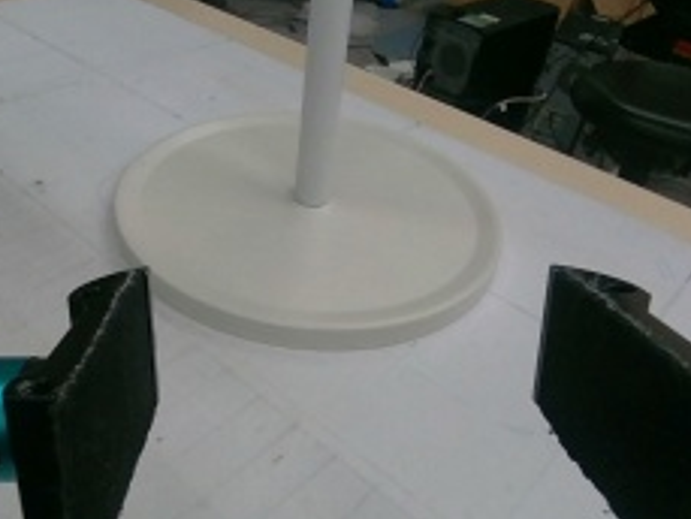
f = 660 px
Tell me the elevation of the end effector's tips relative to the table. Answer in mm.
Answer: 121 millimetres
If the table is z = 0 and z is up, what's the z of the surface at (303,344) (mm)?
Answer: 0 millimetres
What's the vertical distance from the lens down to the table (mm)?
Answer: 198 millimetres
